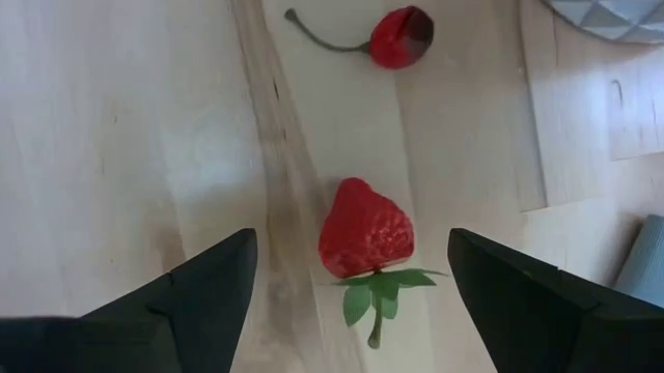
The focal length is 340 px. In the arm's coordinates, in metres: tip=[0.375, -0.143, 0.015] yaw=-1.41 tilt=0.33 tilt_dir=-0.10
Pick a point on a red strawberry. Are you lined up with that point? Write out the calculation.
Red strawberry: pixel (365, 233)
Going straight down, the gripper lands at: (364, 243)
Offset right in the picture ≈ 0.000 m
Offset up in the picture ≈ 0.004 m
Picture right, in the arm's axes = (cos(yaw), sin(yaw)) = (cos(-1.41), sin(-1.41)) = (0.160, -0.987)
Picture up, in the arm's axes = (-sin(yaw), cos(yaw)) = (0.987, 0.160)
Move = offset right × picture right + offset up × picture up = 0.000 × (0.160, -0.987) + 0.004 × (0.987, 0.160) = (0.004, 0.001) m
New position = tip + move = (0.375, -0.143) + (0.004, 0.001) = (0.379, -0.142) m
Distance to move = √(0.004² + 0.001²) = 0.004 m
Lined up (within 0.02 m)? 0.004 < 0.02, so yes
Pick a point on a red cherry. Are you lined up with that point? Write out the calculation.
Red cherry: pixel (399, 37)
Going straight down, the gripper lands at: (364, 243)
Offset right in the picture ≈ 0.013 m
Offset up in the picture ≈ 0.067 m
Picture right, in the arm's axes = (cos(yaw), sin(yaw)) = (cos(-1.41), sin(-1.41)) = (0.160, -0.987)
Picture up, in the arm's axes = (-sin(yaw), cos(yaw)) = (0.987, 0.160)
Move = offset right × picture right + offset up × picture up = 0.013 × (0.160, -0.987) + 0.067 × (0.987, 0.160) = (0.068, -0.002) m
New position = tip + move = (0.375, -0.143) + (0.068, -0.002) = (0.443, -0.145) m
Distance to move = √(0.068² + (-0.002)²) = 0.068 m
Lined up (within 0.02 m)? 0.068 ≥ 0.02, so no
